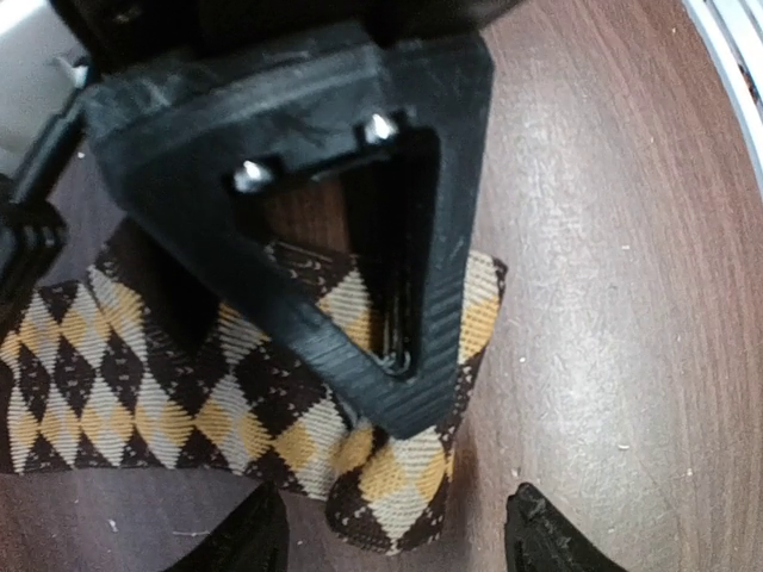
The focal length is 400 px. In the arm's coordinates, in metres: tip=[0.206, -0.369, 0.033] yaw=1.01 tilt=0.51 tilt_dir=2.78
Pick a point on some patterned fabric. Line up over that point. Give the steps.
Patterned fabric: at (101, 387)
Where the gripper would land: (396, 506)
Gap right in the picture ≈ -0.113 m
Gap up in the picture ≈ 0.021 m
Picture right, in the arm's axes = (cos(yaw), sin(yaw)) = (cos(1.01), sin(1.01)) = (0.532, 0.847)
Picture up, in the arm's axes = (-sin(yaw), cos(yaw)) = (-0.847, 0.532)
Move = gap right × picture right + gap up × picture up = -0.113 × (0.532, 0.847) + 0.021 × (-0.847, 0.532) = (-0.078, -0.085) m
Goal = tip + move = (0.206, -0.369) + (-0.078, -0.085) = (0.128, -0.454) m
Distance to move = √((-0.078)² + (-0.085)²) = 0.115 m
Already lined up (within 0.02 m)? 0.115 ≥ 0.02, so no
